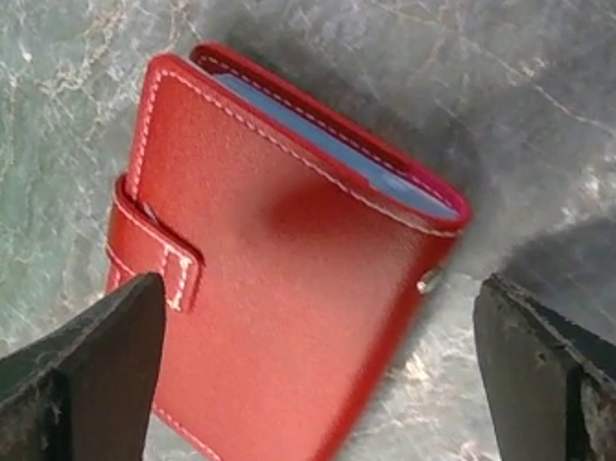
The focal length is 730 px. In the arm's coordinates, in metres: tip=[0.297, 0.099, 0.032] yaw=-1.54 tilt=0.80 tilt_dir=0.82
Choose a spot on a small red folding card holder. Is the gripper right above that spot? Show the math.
Small red folding card holder: at (297, 259)
Spot straight below the gripper: (334, 282)
Gap right in the image ≈ -0.009 m
Gap up in the image ≈ 0.004 m
Image right, in the arm's axes = (cos(yaw), sin(yaw)) = (cos(-1.54), sin(-1.54)) = (0.031, -1.000)
Image up, in the arm's axes = (-sin(yaw), cos(yaw)) = (1.000, 0.031)
Move = gap right × image right + gap up × image up = -0.009 × (0.031, -1.000) + 0.004 × (1.000, 0.031) = (0.004, 0.009) m
Goal = tip + move = (0.297, 0.099) + (0.004, 0.009) = (0.301, 0.108) m
Distance to move = √(0.004² + 0.009²) = 0.010 m
Lined up (within 0.02 m)? 0.010 < 0.02, so yes
